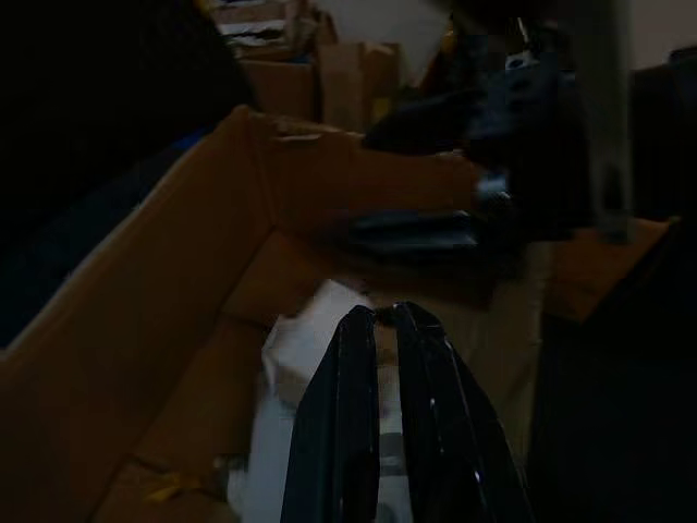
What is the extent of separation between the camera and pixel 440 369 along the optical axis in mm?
77

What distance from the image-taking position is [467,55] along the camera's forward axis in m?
0.889

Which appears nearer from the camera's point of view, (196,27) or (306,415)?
(306,415)

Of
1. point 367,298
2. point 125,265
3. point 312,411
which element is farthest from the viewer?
point 367,298

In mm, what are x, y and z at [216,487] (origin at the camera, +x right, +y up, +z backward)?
(-118, -196, -382)

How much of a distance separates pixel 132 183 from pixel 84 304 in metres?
0.124

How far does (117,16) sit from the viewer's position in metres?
0.357

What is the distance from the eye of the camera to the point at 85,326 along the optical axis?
31.2 centimetres

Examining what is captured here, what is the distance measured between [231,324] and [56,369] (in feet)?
0.650

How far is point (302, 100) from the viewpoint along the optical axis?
105.4 cm

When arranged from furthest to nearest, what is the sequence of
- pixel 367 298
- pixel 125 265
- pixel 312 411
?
pixel 367 298 → pixel 125 265 → pixel 312 411

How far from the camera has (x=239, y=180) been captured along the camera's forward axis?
0.458 meters

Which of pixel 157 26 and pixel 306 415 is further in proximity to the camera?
pixel 157 26

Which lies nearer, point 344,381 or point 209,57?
point 344,381

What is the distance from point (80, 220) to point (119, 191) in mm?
40

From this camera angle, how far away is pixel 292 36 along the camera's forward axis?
1.007 metres

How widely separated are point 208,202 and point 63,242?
12.3 centimetres

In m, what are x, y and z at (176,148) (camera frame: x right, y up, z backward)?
(-0.162, 0.103, -0.406)

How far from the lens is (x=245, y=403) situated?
0.431 m

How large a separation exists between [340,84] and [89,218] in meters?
0.777

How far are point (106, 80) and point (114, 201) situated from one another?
97 millimetres

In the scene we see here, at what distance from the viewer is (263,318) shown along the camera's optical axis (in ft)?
1.594

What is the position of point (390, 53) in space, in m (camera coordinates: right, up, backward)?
(0.088, 0.488, -1.041)
